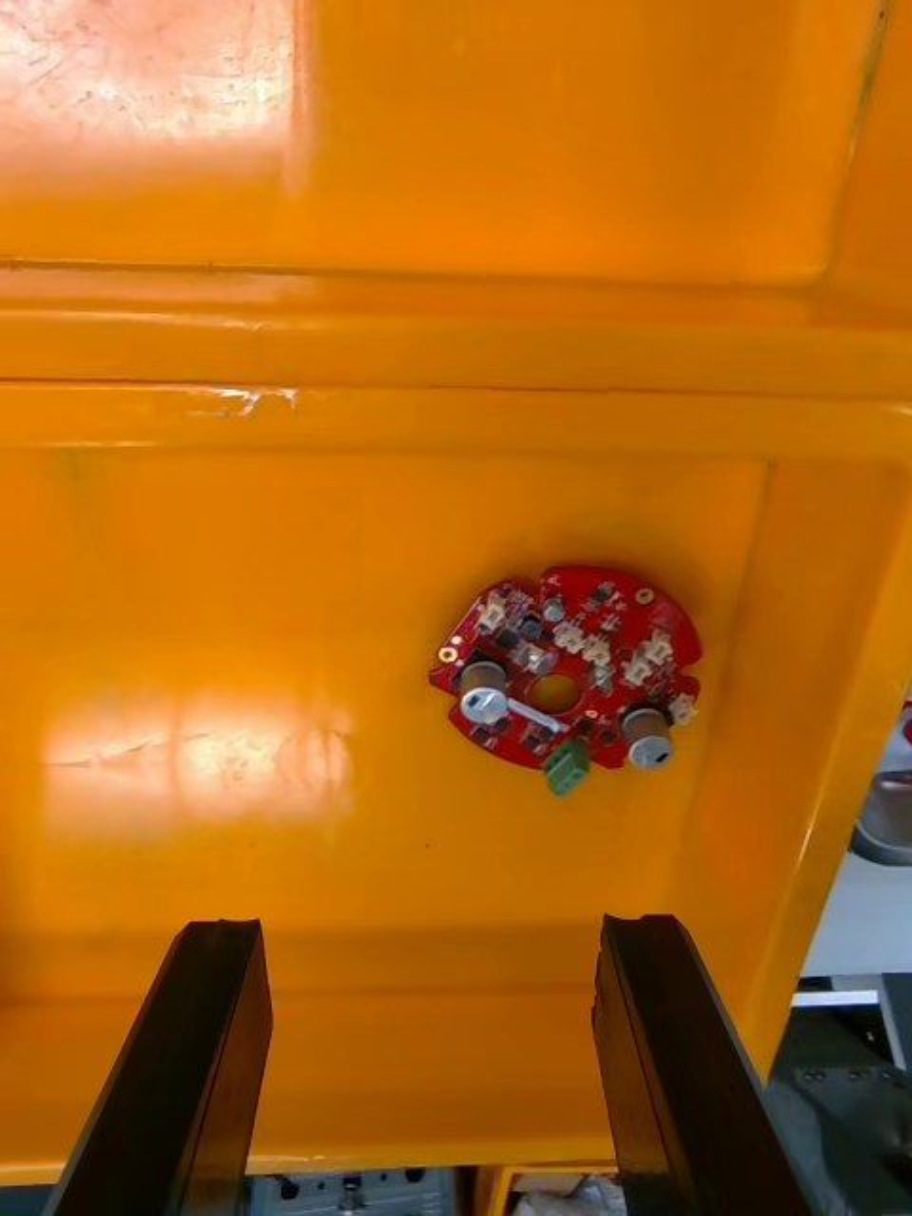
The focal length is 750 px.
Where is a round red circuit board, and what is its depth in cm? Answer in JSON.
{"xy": [618, 643], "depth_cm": 25.4}
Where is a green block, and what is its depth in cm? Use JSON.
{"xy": [570, 762], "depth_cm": 27.1}
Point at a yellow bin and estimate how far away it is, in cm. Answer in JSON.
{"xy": [270, 361], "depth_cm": 15.9}
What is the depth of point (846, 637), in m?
0.208
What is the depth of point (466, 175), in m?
0.202
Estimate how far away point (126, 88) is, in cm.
18.8
